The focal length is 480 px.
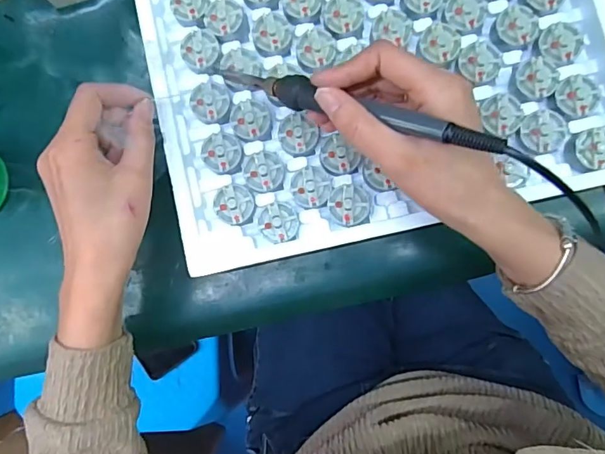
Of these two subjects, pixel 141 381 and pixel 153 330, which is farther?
pixel 141 381

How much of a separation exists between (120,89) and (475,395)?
0.39 m

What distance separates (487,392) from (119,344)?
1.108 ft

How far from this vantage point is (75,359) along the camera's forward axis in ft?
1.00

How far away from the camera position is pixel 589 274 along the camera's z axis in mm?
292

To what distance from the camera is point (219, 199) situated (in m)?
0.37

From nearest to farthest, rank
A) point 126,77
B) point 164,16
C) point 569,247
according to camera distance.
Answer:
point 569,247, point 164,16, point 126,77

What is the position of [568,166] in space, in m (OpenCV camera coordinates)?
(0.199, -0.046, 0.358)

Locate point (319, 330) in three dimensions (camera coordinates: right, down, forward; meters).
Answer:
(0.018, 0.114, 0.537)

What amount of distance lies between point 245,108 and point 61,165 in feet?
0.46

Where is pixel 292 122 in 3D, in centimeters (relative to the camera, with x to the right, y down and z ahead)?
(-0.8, -8.1, 36.2)

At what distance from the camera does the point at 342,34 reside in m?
0.36

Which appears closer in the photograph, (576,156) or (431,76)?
(431,76)

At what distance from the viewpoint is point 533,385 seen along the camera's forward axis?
48.8 cm

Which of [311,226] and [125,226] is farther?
[311,226]

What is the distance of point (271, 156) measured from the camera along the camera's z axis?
14.45 inches

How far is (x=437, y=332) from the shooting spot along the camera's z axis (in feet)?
1.78

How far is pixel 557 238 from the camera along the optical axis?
29.6cm

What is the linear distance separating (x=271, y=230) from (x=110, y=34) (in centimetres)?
24.7

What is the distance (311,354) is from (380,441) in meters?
0.16

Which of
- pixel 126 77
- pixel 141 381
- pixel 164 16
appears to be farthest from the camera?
pixel 141 381

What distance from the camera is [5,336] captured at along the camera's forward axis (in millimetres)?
413

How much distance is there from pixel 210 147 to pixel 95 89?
0.305 feet
